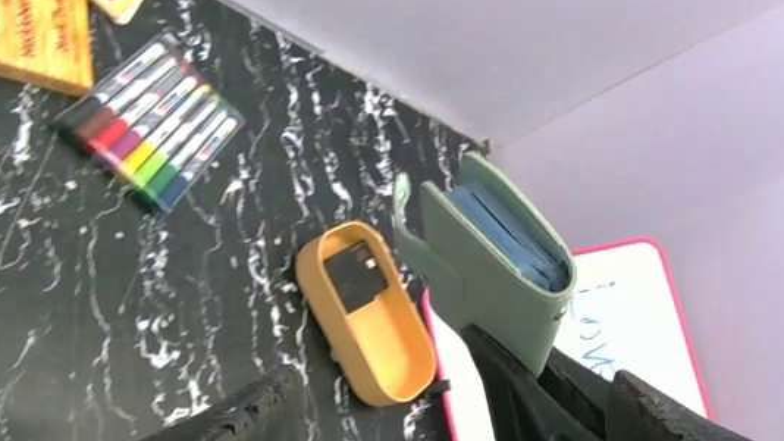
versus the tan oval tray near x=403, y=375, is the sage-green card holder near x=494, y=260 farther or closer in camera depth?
closer

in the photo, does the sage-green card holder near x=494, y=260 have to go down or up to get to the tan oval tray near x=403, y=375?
down

